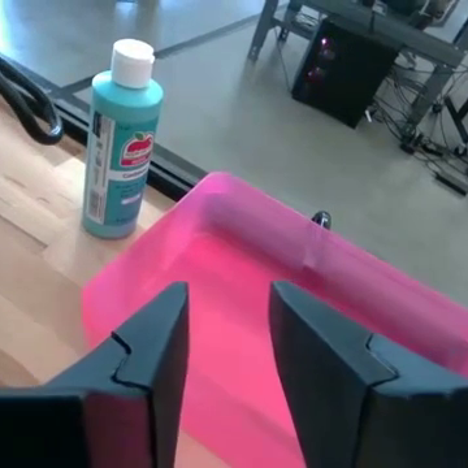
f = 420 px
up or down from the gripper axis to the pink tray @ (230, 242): down
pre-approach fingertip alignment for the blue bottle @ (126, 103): left 0.059 m, up 0.035 m
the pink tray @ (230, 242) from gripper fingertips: 0.291 m
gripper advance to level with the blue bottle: 0.199 m
